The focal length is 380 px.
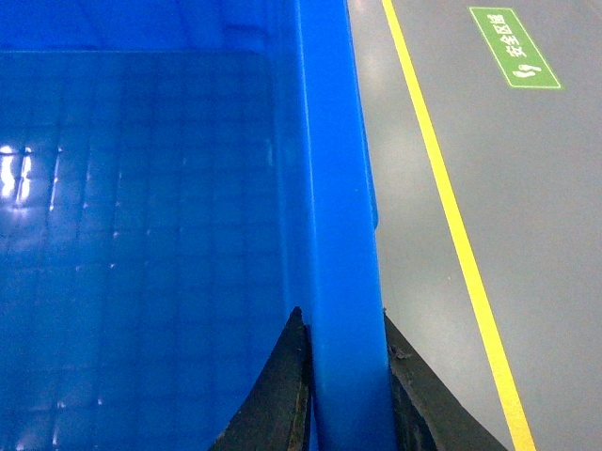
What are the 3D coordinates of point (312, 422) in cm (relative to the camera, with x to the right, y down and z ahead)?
(0.1, 3.8, 7.5)

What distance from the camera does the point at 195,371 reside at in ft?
0.721

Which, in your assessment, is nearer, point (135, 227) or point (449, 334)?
point (135, 227)

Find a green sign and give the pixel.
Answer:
(516, 48)

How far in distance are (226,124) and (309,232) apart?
21.1 centimetres

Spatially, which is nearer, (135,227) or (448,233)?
(135,227)

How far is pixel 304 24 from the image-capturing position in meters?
0.104

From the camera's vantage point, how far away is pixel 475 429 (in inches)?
2.51

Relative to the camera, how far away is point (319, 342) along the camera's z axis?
77mm

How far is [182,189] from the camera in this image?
25.7cm

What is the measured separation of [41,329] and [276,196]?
16.3 centimetres

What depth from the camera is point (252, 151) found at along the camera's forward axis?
269mm

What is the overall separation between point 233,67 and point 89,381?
0.235 meters

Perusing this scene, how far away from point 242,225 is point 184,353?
8.7 cm

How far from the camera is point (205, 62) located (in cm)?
28.7

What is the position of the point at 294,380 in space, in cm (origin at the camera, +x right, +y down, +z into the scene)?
(-0.2, 2.8, 7.0)

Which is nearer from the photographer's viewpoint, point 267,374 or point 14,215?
point 267,374

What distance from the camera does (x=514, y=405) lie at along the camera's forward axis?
1.089 meters
